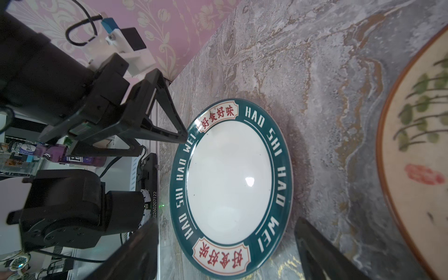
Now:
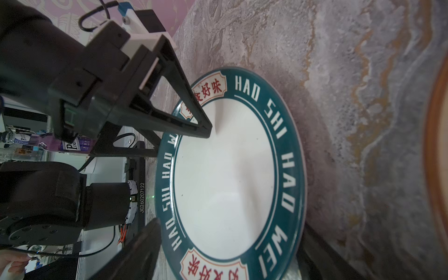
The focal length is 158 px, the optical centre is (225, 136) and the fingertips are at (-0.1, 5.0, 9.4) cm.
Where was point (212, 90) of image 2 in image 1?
[226, 113]
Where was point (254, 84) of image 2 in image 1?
[260, 115]
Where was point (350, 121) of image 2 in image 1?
[337, 138]
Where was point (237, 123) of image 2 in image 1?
[245, 141]
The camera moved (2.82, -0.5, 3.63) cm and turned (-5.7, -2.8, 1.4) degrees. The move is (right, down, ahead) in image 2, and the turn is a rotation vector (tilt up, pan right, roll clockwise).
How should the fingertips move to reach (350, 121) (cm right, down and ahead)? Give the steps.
In image 1: (337, 138)
Lens distortion: small
Without the rotation = (337, 138) rotated by (5.7, 2.8, -1.4) degrees = (349, 119)
Parallax in y = 119 - 121 = -2 px, too small to triangulate
Depth ≈ 8.7 cm
Right of the camera = (x - centre x) · depth / focal length = (350 - 225) · 8.7 / 158 = 6.9 cm
Down from the camera = (y - centre y) · depth / focal length = (121 - 136) · 8.7 / 158 = -0.8 cm
From the fingertips = (right, down, depth) - fingertips = (6.9, -0.8, 8.7) - (-0.1, 5.0, 9.4) = (7.0, -5.8, -0.7) cm
Between the fingers? no
